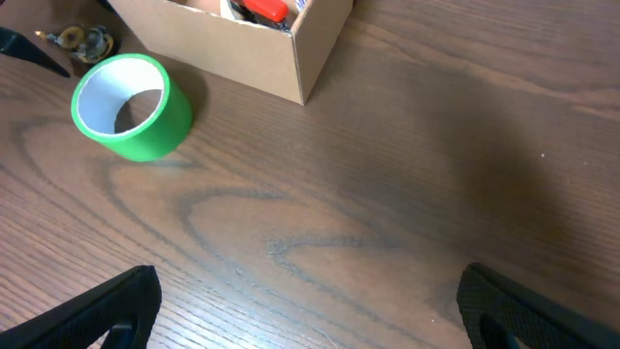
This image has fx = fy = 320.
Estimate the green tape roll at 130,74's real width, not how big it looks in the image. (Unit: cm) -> roughly 10.0 cm
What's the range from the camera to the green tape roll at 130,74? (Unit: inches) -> 11.9 in, roughly.
